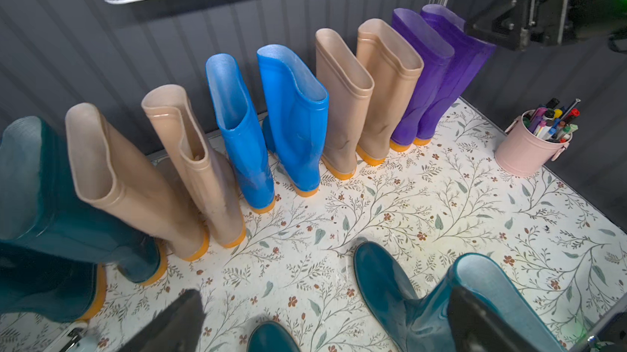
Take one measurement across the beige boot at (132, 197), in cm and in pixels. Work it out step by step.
Physical span ≈ 27.4 cm
Edges: (66, 131), (195, 259)
Span in the image = √((195 − 66)² + (259 − 131)²) = 182 px
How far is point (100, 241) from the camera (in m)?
0.318
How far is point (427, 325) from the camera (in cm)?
27.6
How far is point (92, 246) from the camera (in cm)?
30.8
